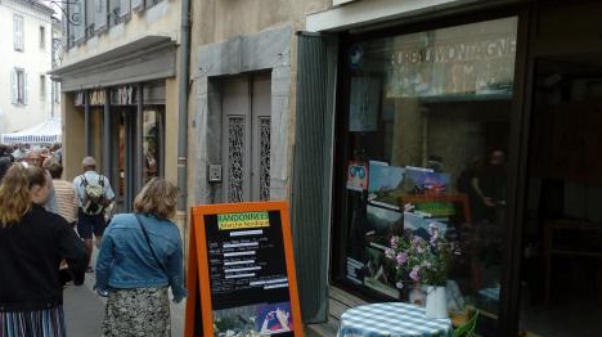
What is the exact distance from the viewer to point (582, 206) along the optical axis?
7339 millimetres

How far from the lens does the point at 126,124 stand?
13007 mm

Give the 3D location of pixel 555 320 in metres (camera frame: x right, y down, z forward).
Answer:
(2.33, 1.40, 6.22)

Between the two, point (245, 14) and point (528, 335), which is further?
point (245, 14)

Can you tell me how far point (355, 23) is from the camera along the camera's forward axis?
17.3ft

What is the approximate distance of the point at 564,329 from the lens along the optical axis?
5974 mm

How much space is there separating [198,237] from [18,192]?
1.35m

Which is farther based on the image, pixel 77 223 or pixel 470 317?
pixel 77 223

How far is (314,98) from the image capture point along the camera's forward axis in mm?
5727

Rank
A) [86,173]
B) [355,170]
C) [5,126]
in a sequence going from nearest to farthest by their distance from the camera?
[355,170]
[86,173]
[5,126]

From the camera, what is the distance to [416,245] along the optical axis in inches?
182

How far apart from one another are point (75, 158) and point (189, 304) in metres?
12.7

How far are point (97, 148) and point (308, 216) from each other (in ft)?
35.7

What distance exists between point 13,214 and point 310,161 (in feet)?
8.91

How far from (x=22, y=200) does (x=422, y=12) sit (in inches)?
112

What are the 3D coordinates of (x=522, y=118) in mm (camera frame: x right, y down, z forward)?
(1325, -295, 4078)

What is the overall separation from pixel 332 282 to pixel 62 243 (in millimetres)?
2879

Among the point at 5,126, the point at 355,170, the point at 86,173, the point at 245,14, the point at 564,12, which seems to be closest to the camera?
the point at 564,12

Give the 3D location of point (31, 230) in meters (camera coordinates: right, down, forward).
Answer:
(-1.50, 0.35, 3.65)

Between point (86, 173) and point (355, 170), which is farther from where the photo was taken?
point (86, 173)

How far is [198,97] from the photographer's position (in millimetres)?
8015

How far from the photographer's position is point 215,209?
4741mm

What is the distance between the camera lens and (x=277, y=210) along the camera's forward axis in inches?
195
